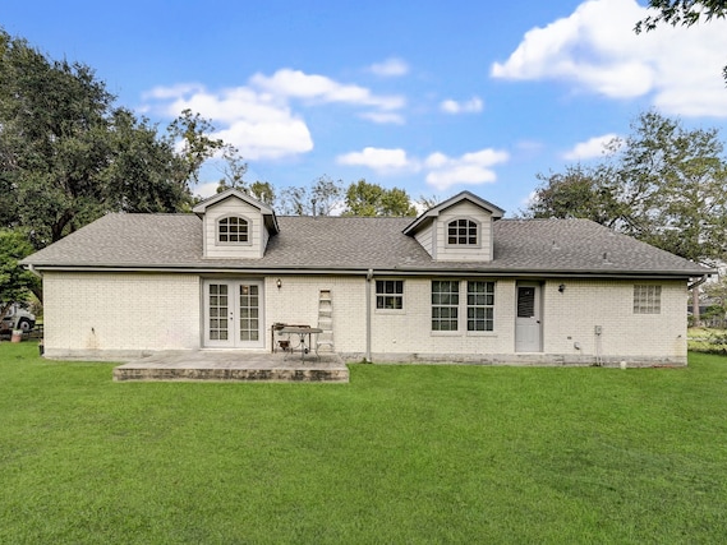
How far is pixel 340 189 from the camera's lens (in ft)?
113

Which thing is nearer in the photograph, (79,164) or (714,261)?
(79,164)

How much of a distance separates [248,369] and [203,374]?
94 cm

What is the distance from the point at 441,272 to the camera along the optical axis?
10742mm

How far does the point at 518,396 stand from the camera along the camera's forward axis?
24.7 feet

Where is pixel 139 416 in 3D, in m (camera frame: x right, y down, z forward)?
(-3.42, 2.21, 6.19)

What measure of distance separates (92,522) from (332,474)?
2136 mm

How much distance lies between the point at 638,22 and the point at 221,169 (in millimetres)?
26559

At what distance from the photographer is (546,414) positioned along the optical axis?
255 inches

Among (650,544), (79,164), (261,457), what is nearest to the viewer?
(650,544)

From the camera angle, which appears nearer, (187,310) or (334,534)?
(334,534)

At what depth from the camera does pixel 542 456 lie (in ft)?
15.7

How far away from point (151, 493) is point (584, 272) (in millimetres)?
10663

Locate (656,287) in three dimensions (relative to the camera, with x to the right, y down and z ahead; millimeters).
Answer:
(8132, 422, 10763)

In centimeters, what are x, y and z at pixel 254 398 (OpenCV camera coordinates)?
(-195, 228, 722)

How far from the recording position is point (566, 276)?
10.7 meters

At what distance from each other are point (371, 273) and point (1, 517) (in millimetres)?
8235

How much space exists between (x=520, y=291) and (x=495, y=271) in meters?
1.20

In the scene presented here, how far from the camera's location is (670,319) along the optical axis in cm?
1071

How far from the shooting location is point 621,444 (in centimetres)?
521

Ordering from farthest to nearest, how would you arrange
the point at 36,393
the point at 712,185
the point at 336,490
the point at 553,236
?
1. the point at 712,185
2. the point at 553,236
3. the point at 36,393
4. the point at 336,490

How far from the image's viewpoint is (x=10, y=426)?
18.7 feet

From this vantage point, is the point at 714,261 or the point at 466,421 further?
the point at 714,261
